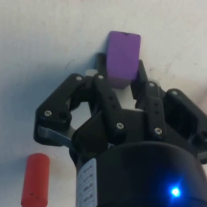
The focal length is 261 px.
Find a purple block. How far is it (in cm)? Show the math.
Position in the image: (123, 59)
Opposite edges: (106, 58), (138, 61)
Apparent span = √((138 − 106)² + (61 − 58)²) = 32 px
True span ≈ 2.9 cm
Depth = focal length × true span ÷ apparent span = 261 × 2.9 ÷ 32 = 23.7 cm
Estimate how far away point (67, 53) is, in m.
0.24
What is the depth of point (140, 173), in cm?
10.7
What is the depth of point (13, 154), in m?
0.32
